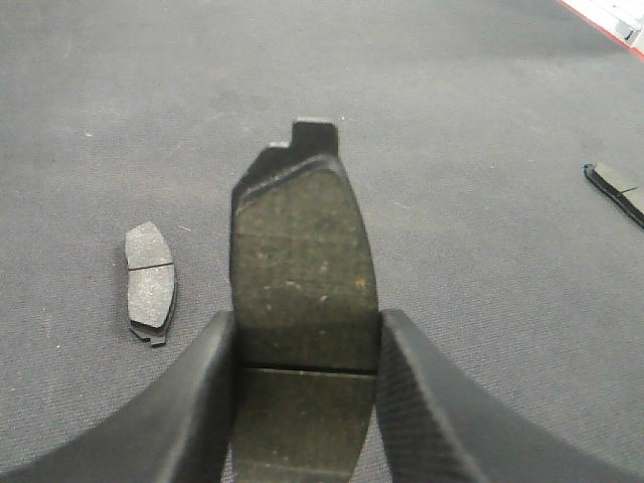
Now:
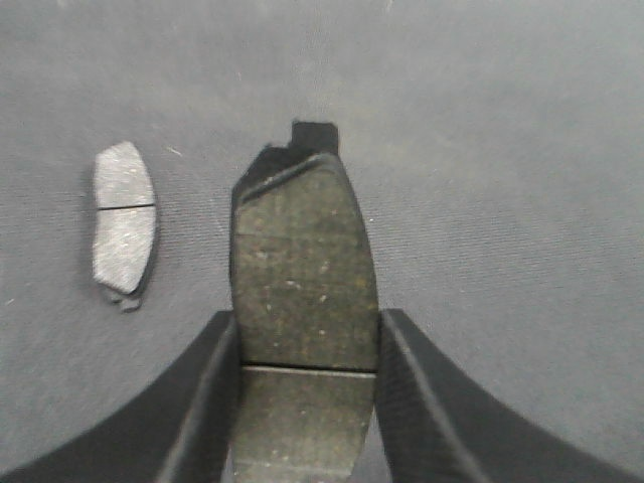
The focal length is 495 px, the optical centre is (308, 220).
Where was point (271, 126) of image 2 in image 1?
hidden
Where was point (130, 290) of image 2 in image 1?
[157, 326]
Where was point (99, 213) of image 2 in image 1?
[129, 273]
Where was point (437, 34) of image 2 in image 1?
[382, 134]
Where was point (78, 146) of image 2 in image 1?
[109, 230]
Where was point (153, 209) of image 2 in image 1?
[172, 267]
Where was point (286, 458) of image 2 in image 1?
moved
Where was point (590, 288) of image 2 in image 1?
[543, 302]
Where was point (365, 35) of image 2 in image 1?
hidden
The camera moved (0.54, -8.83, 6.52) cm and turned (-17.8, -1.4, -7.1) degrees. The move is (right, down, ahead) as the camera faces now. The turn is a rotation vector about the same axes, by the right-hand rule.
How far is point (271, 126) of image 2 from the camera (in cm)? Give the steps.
Match in image 1: hidden, so can't triangulate
Depth ≈ 36.9 cm
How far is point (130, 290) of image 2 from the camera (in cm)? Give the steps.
Match in image 1: (157, 326)
Lens distortion: small
With the camera's turn undone = (157, 326) rotated by (17.8, 1.4, 7.1) degrees = (170, 152)
Shift in y = 152 - 290 = -138 px
Pixels from centre = 152 - 220 = -68 px
Depth = (focal length · move down - pixels from centre · move ahead) / shift = (495 · (-8.83) - (-68) · 6.52) / (-138) = (-4370.85 - (-443.36)) / (-138) = -3927.49 / (-138) = 28.5 cm
